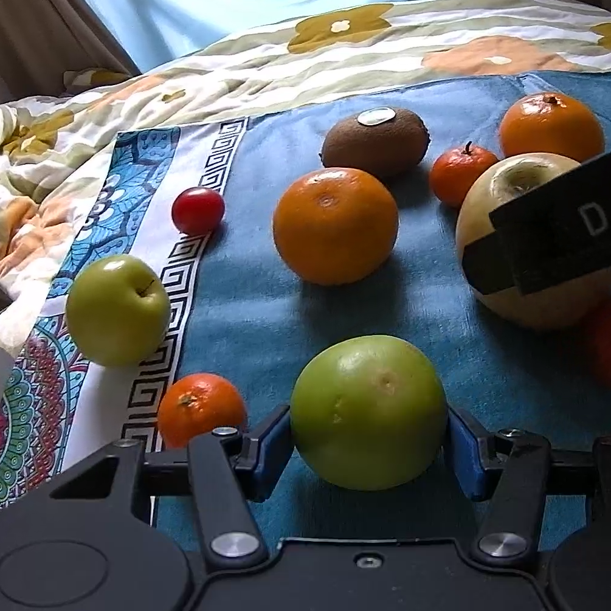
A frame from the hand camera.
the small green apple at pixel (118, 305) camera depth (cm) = 19
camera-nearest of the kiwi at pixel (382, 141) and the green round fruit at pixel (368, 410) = green round fruit
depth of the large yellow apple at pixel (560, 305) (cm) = 16
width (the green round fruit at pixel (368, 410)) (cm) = 5
